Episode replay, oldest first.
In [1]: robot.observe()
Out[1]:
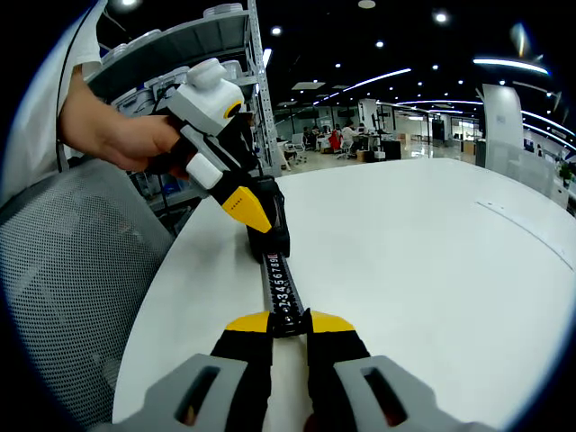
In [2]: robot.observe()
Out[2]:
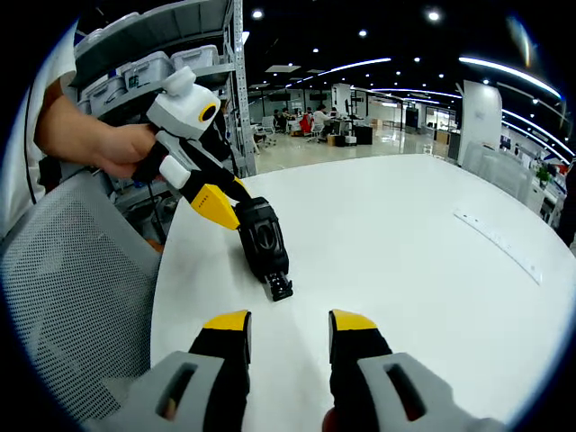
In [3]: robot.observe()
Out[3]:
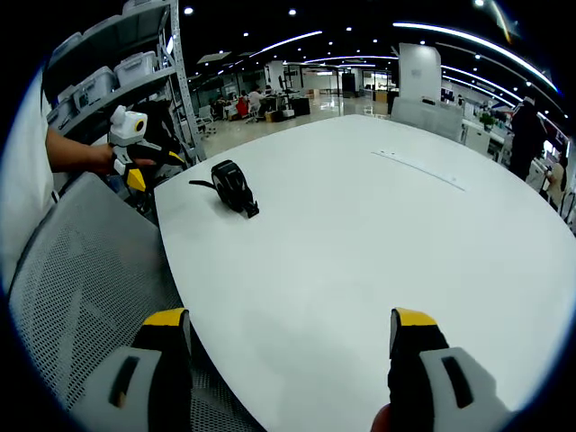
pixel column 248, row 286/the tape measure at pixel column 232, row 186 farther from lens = The tape measure at pixel column 232, row 186
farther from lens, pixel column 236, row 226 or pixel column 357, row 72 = Pixel column 357, row 72
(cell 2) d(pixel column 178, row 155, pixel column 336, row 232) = 24 cm
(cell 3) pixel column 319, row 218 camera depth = 30 cm
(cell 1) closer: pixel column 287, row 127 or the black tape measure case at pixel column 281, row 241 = The black tape measure case at pixel column 281, row 241
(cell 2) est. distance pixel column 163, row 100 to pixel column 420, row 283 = 37 cm
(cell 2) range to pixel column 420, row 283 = 19 cm
